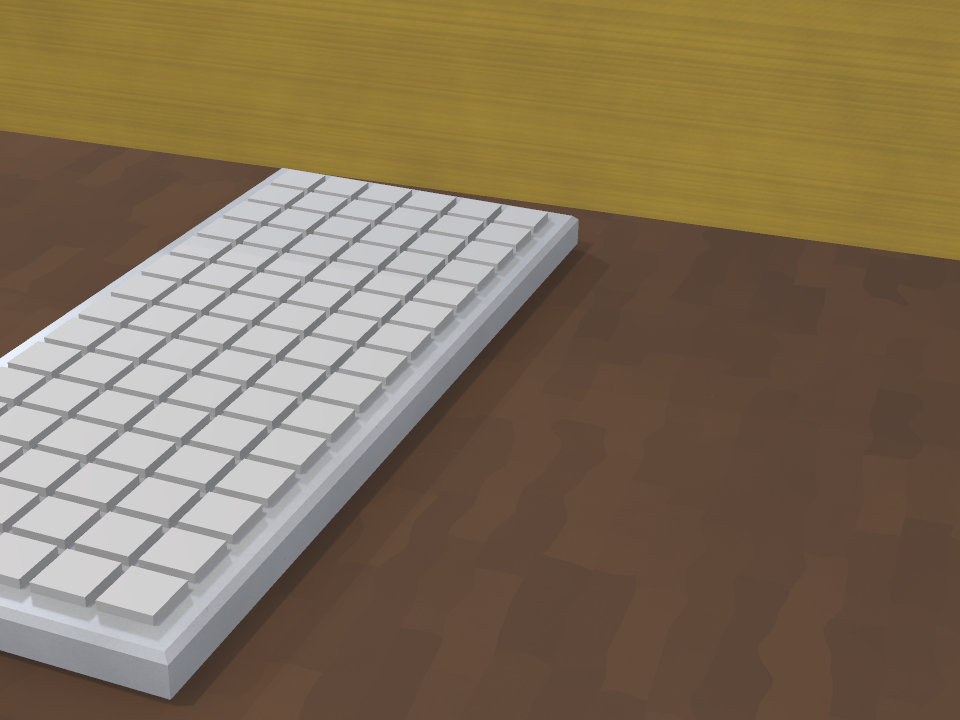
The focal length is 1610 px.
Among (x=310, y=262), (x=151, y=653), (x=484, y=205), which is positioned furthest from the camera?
(x=484, y=205)

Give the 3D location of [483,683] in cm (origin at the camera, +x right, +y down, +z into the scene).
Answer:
(0.1, 7.8, 38.9)

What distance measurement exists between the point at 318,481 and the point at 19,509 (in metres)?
0.080

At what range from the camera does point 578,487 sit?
471 millimetres

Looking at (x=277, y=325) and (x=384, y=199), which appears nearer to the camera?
(x=277, y=325)

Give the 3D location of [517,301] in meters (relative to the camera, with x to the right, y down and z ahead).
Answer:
(0.013, -0.021, 0.571)

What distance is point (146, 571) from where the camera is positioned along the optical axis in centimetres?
39.9

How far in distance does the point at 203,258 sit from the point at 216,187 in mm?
115

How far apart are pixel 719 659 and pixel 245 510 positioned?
0.422 feet

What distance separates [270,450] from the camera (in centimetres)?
45.2

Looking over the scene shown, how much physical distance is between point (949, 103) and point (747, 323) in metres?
0.333

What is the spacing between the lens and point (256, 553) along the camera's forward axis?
1.352 ft

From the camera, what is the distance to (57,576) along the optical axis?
1.299 feet

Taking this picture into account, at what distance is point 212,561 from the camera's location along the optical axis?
40.6 centimetres

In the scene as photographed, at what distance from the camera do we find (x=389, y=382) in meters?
0.496

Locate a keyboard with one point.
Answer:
[235, 408]

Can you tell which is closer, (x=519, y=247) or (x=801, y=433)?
(x=801, y=433)

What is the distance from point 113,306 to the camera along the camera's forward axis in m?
0.534
